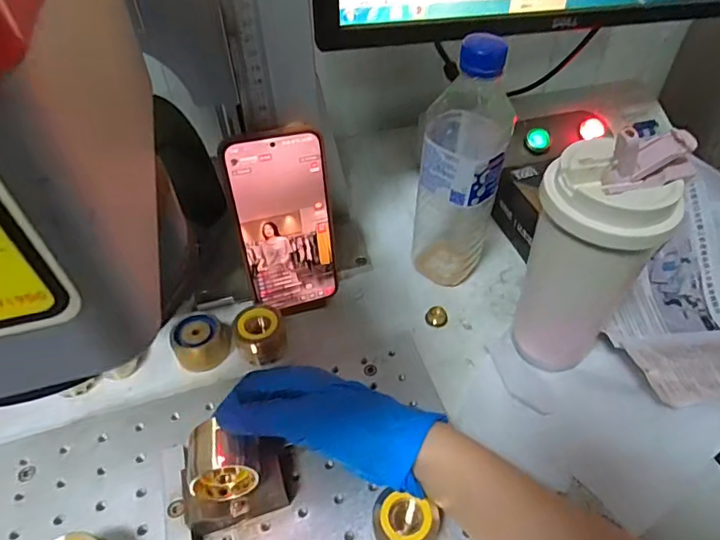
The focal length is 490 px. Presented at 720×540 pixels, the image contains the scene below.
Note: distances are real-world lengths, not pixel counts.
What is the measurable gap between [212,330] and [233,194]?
118mm

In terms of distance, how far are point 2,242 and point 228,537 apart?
31.8 cm

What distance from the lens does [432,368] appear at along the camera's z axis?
1.356ft

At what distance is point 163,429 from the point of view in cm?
38.5

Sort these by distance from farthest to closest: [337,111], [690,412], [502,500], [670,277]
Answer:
[337,111] > [670,277] > [690,412] > [502,500]

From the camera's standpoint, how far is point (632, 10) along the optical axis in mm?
446

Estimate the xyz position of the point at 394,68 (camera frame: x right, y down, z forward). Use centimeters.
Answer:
(4.9, -27.5, 67.2)

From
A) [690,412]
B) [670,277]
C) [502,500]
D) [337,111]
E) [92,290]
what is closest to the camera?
[92,290]

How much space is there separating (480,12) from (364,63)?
31.1 centimetres

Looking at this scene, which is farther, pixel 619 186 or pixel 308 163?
pixel 308 163

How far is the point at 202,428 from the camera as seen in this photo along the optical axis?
1.053 feet

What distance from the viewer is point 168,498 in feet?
1.104

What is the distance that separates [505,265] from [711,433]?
0.758 ft

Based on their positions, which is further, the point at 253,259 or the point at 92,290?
the point at 253,259

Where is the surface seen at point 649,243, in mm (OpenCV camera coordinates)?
(179, -16, 289)

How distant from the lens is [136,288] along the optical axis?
96mm

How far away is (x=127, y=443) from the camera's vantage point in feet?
1.239

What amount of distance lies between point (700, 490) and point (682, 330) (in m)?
0.140

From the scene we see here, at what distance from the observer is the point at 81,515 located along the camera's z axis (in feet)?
1.127

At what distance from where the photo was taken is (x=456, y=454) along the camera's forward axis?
0.288 metres

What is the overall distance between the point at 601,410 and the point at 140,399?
1.187 ft

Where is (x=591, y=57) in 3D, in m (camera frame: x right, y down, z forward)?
(0.383, -0.352, 0.783)

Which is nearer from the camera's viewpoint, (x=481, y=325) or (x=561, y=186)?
(x=561, y=186)
